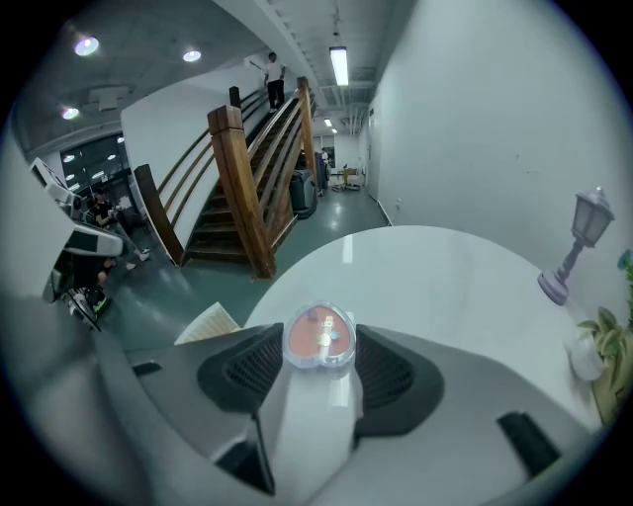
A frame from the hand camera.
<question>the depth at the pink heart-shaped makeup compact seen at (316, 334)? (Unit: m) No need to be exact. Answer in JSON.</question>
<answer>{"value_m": 0.10}</answer>
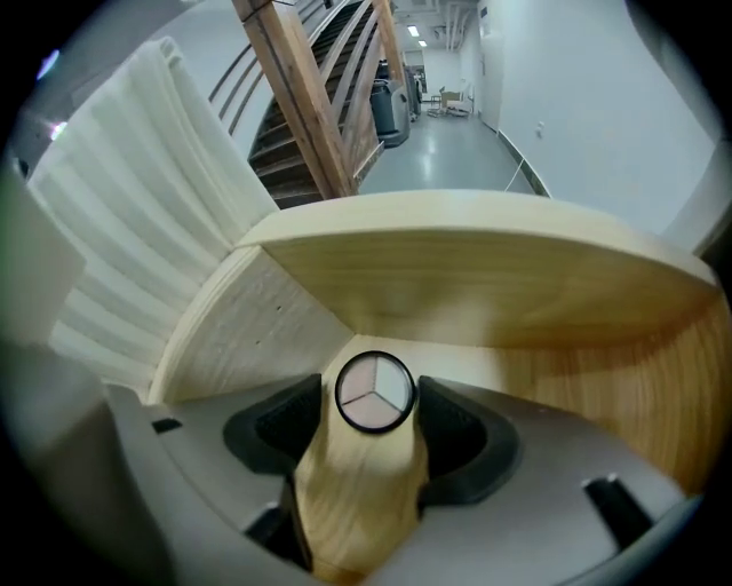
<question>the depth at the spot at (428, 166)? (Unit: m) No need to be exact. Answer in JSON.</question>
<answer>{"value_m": 1.22}</answer>
